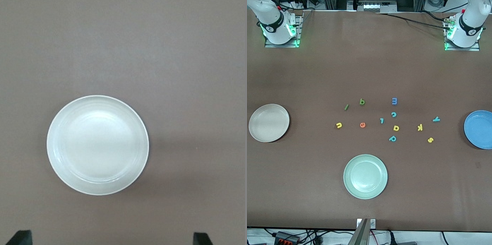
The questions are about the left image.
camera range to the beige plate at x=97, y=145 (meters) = 0.550
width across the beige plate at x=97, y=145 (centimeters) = 19.9
